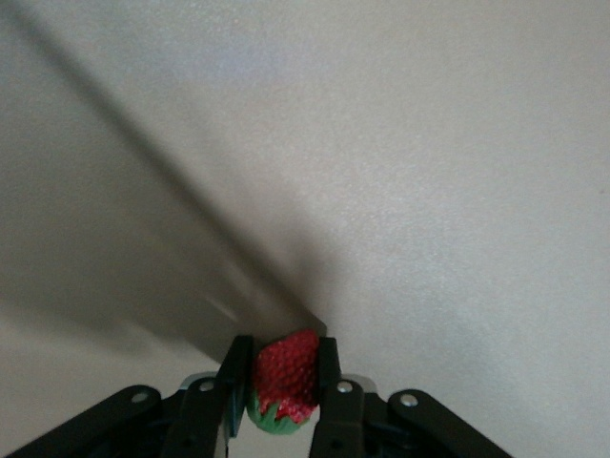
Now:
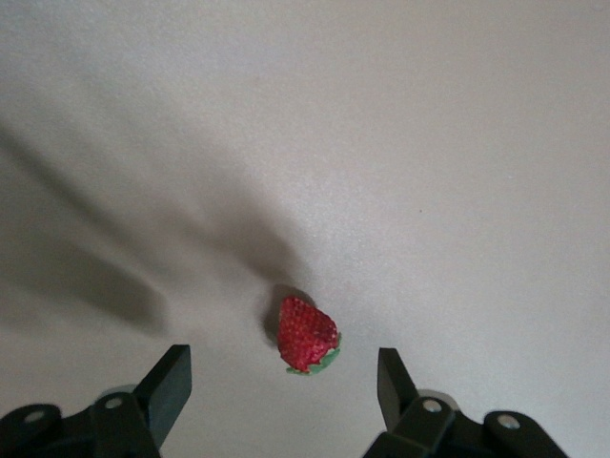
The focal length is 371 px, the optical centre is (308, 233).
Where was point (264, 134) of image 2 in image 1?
[425, 85]
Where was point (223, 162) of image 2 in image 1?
[374, 119]
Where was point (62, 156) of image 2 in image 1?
[200, 105]
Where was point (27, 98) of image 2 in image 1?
[171, 36]
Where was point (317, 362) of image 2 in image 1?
moved
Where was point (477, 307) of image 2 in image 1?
out of view
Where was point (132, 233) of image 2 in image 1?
[265, 198]
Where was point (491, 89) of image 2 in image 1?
out of view
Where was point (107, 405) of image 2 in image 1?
on the gripper
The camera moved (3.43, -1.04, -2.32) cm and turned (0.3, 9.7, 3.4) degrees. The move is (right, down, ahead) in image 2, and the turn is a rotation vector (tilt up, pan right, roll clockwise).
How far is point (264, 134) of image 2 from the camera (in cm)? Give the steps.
In image 1: (425, 85)
Lens distortion: small
Corrected for the turn = (425, 85) rotated by (-0.3, -9.7, -3.4) degrees = (350, 88)
Disparity in x = 350 − 264 = 86 px
Pixels from centre = 350 − 308 = 42 px
Depth = (focal length × move right − pixels from centre × move ahead) / disparity = (371 × 3.43 − 42 × (-2.32)) / 86 = (1272.53 − (-97.44)) / 86 = 1369.97 / 86 = 15.9 cm
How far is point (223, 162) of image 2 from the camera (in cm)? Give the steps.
In image 1: (374, 119)
Lens distortion: small
Corrected for the turn = (374, 119) rotated by (-0.3, -9.7, -3.4) degrees = (304, 121)
Disparity in x = 304 − 223 = 81 px
Pixels from centre = 304 − 308 = -4 px
Depth = (focal length × move right − pixels from centre × move ahead) / disparity = (371 × 3.43 − (-4) × (-2.32)) / 81 = (1272.53 − 9.28) / 81 = 1263.25 / 81 = 15.6 cm
